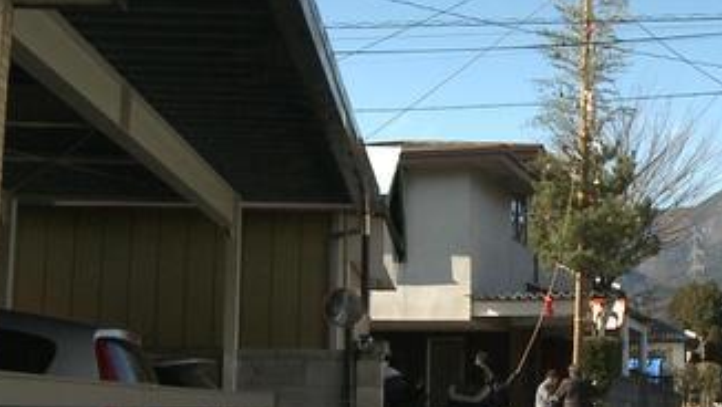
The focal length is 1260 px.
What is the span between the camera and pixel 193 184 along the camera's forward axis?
9947 mm

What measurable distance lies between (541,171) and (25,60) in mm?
19917

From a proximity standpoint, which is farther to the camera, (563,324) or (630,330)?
(630,330)

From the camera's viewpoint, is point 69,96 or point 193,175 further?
point 193,175

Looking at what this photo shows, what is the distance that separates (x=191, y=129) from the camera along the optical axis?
30.3 ft

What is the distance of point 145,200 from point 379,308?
15.2 meters

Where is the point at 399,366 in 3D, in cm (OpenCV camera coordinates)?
(87, 362, 2809)

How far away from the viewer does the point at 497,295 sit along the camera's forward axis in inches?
1077

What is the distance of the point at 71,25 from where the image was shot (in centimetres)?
691

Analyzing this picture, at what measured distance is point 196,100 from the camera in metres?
8.41

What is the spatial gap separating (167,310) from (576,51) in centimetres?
1486

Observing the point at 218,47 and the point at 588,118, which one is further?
the point at 588,118

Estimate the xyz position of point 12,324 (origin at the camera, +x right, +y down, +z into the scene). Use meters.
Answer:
(-1.99, 0.69, 7.34)

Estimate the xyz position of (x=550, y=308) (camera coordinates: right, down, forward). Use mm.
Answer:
(3792, 2108, 25060)

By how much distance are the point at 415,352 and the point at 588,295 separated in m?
4.94

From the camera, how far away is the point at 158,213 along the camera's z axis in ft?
42.1

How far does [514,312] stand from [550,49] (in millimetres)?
5554

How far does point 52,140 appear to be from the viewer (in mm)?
10045

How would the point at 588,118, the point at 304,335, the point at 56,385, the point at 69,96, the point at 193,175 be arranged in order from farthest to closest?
the point at 588,118 → the point at 304,335 → the point at 193,175 → the point at 69,96 → the point at 56,385

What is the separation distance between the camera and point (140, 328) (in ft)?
41.5

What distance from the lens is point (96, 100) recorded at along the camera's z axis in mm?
7386

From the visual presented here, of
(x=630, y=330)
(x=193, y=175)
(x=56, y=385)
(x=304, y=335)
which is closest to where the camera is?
(x=56, y=385)

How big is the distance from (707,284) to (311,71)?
62484 mm
